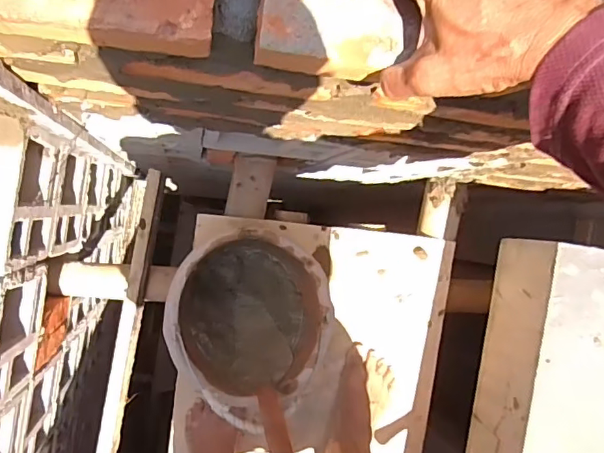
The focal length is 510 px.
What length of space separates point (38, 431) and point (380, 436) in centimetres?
63.1

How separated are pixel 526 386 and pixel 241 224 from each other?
0.467 metres

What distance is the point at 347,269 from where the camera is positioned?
931 mm

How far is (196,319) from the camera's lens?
31.50 inches

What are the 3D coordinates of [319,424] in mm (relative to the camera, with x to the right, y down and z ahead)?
(23, 363, 957)

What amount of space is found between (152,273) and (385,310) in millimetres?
432

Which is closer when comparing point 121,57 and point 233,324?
point 121,57

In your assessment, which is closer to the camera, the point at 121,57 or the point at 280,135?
the point at 121,57

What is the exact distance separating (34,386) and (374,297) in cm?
60.9

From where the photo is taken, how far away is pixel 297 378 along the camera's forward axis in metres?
0.766

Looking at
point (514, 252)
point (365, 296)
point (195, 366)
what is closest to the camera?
point (195, 366)

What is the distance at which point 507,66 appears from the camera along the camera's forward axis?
0.300 m

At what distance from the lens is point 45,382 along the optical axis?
0.883 m

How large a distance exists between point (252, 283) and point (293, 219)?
0.149 meters

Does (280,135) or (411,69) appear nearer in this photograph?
(411,69)

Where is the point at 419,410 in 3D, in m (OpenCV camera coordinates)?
(0.203, 0.336, 0.985)

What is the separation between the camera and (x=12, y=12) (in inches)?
12.07

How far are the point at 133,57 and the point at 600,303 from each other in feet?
2.142

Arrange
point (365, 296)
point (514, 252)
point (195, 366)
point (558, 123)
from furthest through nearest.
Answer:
point (365, 296), point (514, 252), point (195, 366), point (558, 123)

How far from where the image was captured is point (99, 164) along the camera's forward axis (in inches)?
42.38

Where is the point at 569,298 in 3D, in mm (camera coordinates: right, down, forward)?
(332, 93, 728)

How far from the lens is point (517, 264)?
794 mm

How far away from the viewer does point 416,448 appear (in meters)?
0.986
